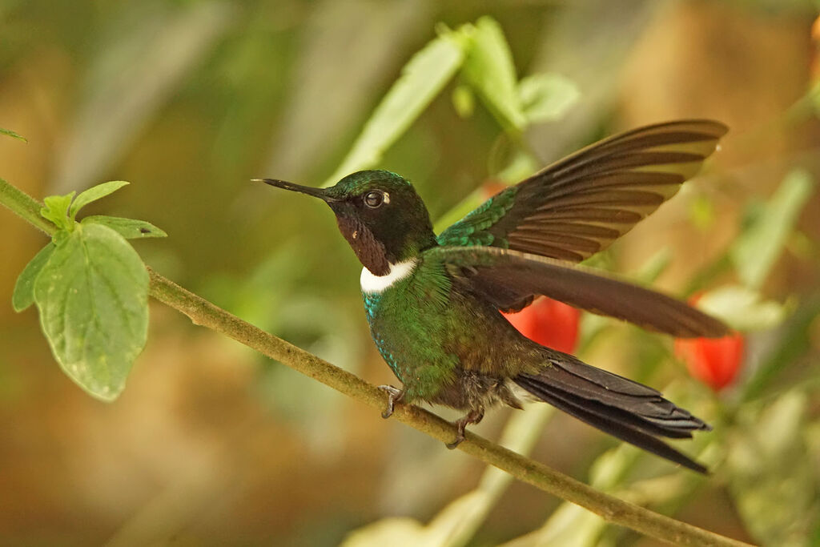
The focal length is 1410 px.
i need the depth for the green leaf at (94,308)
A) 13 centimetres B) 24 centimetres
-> B
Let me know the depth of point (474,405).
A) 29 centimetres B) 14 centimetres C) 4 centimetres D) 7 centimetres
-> A
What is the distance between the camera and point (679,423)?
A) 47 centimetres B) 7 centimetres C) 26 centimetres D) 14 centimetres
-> C
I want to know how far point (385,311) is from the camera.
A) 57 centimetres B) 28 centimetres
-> B
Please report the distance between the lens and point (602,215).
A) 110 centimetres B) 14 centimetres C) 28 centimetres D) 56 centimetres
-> C
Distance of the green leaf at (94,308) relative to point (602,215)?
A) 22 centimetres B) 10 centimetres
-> B
